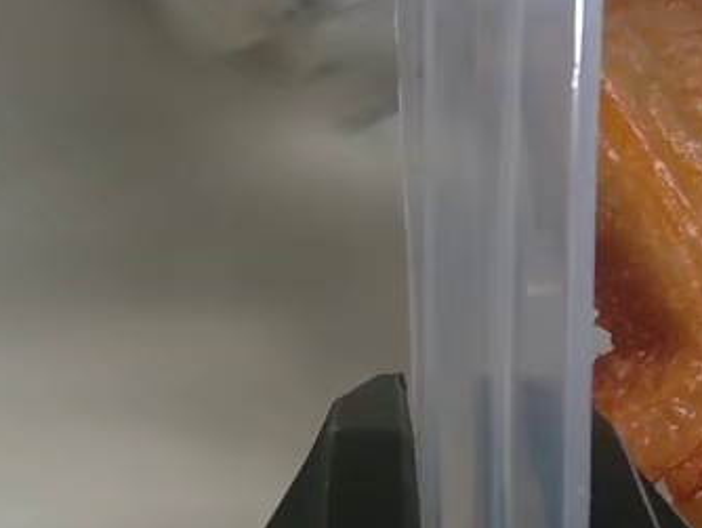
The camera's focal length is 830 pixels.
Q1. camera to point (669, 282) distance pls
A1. 9.7 cm

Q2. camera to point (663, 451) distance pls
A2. 9.6 cm

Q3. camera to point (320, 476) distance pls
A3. 7.3 cm

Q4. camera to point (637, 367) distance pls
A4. 9.9 cm

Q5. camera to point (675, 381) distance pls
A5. 9.7 cm

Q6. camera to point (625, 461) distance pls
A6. 7.3 cm

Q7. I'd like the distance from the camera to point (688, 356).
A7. 9.7 cm

